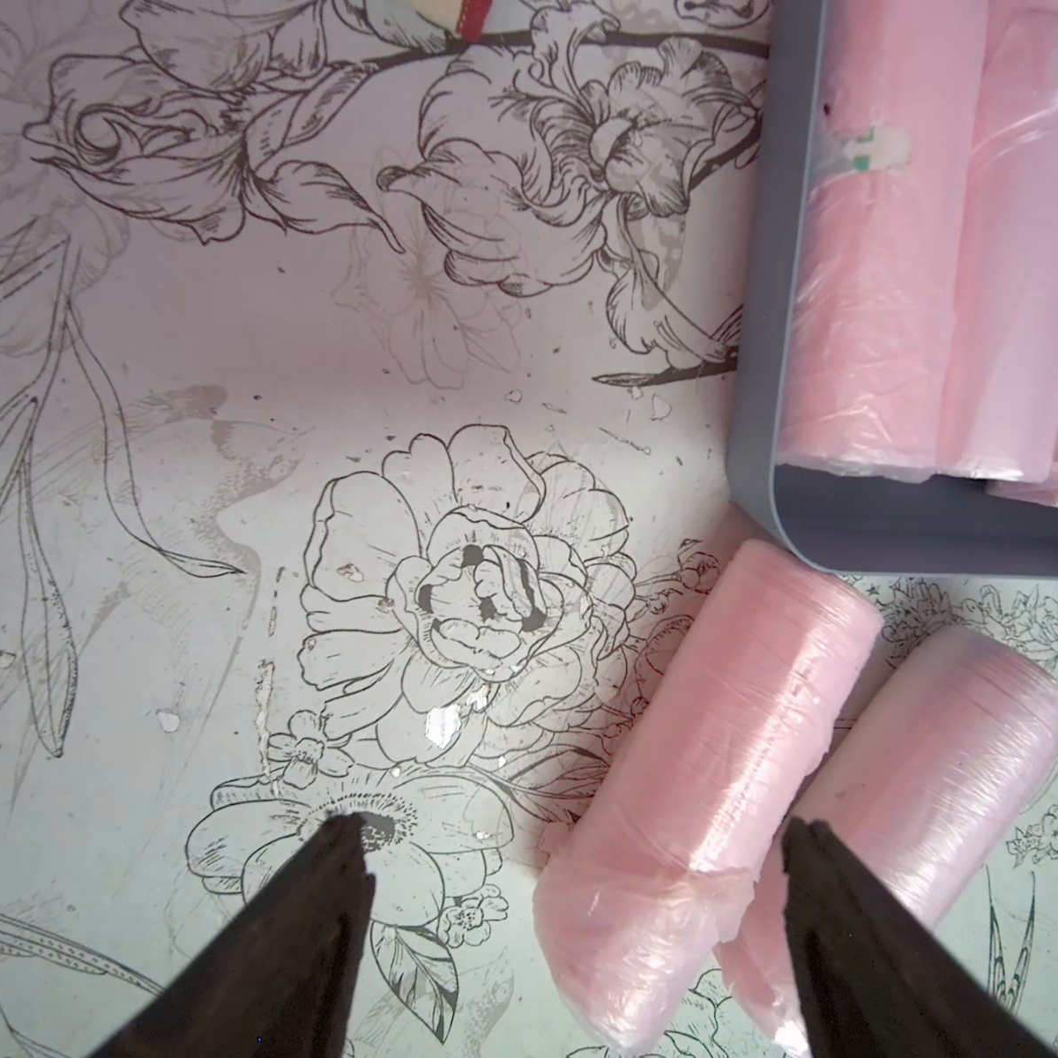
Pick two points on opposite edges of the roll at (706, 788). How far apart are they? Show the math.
Real span ≈ 13.5 cm
Edge pixels: (574, 1009), (834, 578)
Span in the image = sqrt((834 - 574)^2 + (1009 - 578)^2) = 503 px
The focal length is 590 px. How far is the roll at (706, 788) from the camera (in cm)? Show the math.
Depth = focal length * real span / span in the image = 590 * 13.5 / 503 = 15.8 cm
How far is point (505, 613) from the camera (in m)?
0.19
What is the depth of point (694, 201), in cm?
18.7
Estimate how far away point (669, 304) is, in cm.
19.0
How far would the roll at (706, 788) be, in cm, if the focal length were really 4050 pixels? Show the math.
Depth = focal length * real span / span in the image = 4050 * 13.5 / 503 = 108.7 cm
